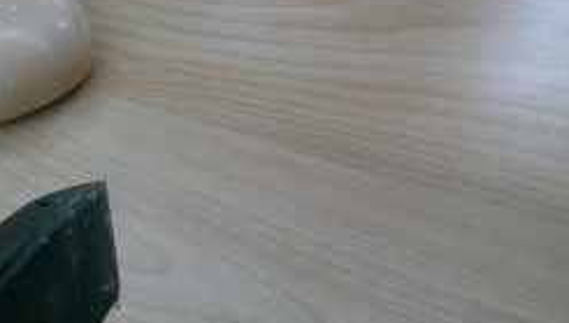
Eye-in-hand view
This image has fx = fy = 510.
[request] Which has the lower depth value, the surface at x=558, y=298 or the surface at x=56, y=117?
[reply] the surface at x=558, y=298
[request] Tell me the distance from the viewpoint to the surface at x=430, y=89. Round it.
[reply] roughly 16 cm
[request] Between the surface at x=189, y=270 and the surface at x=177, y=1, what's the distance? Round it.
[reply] roughly 12 cm
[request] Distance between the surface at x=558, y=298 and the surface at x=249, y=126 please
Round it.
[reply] roughly 10 cm
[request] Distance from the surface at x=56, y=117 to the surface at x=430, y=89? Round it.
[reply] roughly 12 cm
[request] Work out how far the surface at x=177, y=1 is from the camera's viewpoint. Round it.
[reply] roughly 21 cm
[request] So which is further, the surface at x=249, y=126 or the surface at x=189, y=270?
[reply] the surface at x=249, y=126
